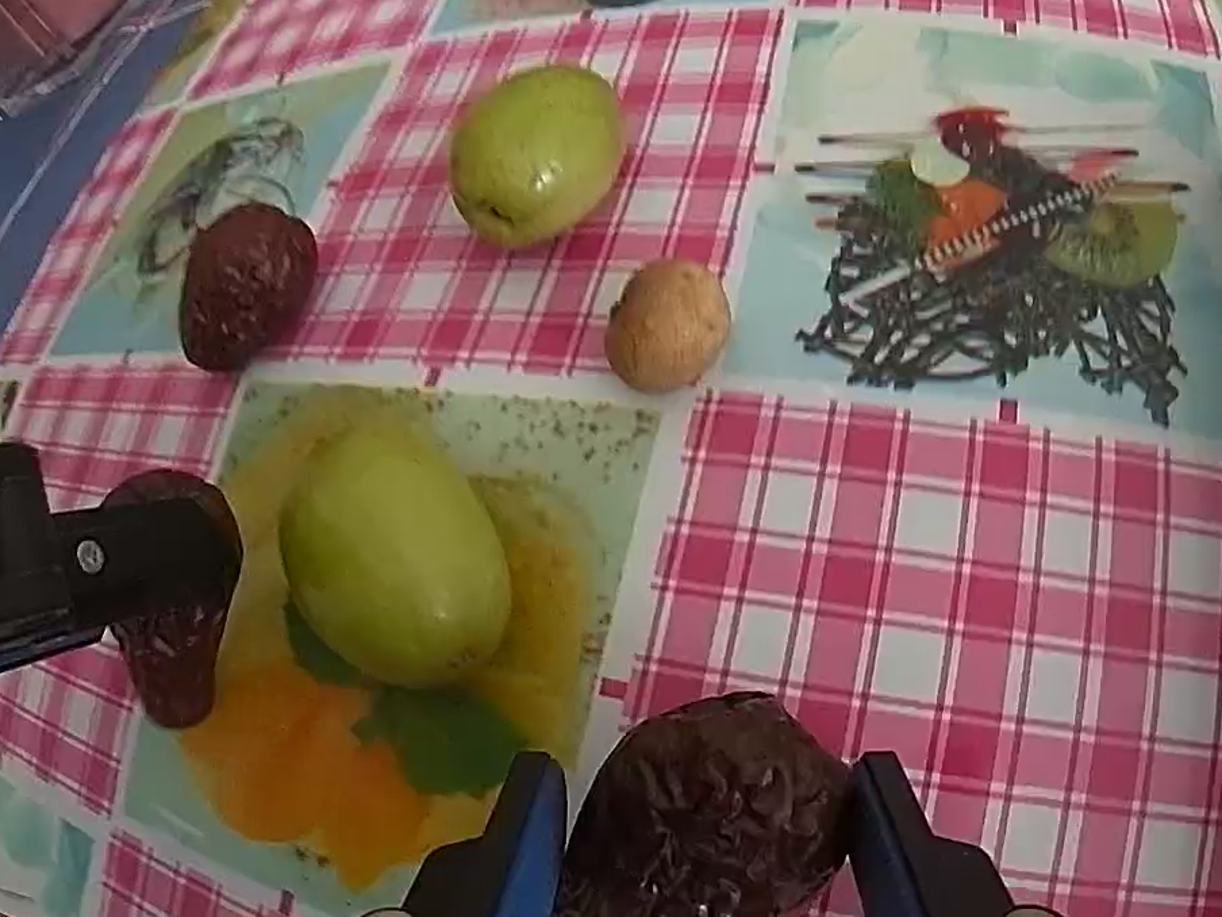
**Measuring how far the dark brown wrinkled date-like fruit at (713, 818) is from the green fruit at (389, 544), with the tape's end hooked on the dark brown wrinkled date-like fruit at (713, 818), which way does the tape run across the photo: left or right?**
left

**Using a camera frame where z increases straight out from the lens, is the z value of the small brown round fruit at (668, 325) smaller than that of the dark brown wrinkled date-like fruit at (713, 818)?**
no

**Imagine looking back at the camera from the far side of the scene. Would the green fruit at (389, 544) be on your right or left compared to the small brown round fruit at (668, 325)?**
right

**Towing the small brown round fruit at (668, 325) and the dark brown wrinkled date-like fruit at (713, 818) away from the lens together, is the dark brown wrinkled date-like fruit at (713, 818) the trailing one?**
yes

